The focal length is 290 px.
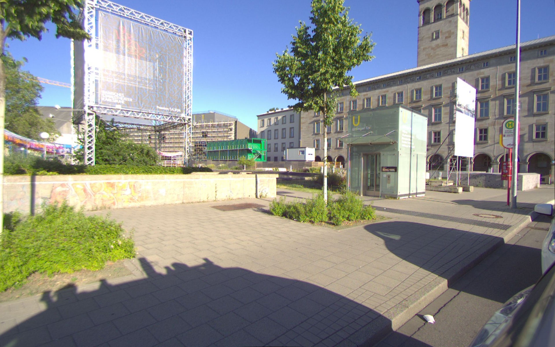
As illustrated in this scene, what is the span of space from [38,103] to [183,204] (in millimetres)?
76781

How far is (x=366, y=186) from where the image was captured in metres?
14.9

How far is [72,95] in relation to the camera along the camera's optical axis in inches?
662

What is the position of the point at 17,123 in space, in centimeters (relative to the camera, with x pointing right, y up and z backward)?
(-4967, 871, -5562)

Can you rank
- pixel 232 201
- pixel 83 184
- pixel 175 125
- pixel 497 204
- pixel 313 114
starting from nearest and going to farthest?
pixel 83 184
pixel 232 201
pixel 497 204
pixel 175 125
pixel 313 114

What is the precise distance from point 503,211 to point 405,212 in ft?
11.4

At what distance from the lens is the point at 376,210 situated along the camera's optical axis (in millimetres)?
9351

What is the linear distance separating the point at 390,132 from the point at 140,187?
432 inches

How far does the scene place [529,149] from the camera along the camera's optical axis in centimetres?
4357

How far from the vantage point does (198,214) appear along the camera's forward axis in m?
7.52

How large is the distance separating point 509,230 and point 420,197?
670 centimetres

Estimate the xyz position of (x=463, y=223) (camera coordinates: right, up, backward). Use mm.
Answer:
(5006, -1340, -7575)

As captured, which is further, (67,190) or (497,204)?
(497,204)

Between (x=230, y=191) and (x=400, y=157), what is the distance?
795cm

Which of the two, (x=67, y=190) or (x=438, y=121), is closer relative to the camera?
(x=67, y=190)

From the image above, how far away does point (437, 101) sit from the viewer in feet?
174

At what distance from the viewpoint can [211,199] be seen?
400 inches

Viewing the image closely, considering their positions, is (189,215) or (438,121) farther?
(438,121)

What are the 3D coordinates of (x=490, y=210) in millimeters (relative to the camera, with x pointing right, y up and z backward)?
(7351, -1321, -9746)

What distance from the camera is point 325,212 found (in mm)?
7305

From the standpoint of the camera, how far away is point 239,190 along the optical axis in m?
10.9

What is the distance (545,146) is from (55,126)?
91290mm

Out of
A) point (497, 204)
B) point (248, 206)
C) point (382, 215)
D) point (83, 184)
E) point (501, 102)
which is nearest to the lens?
point (83, 184)
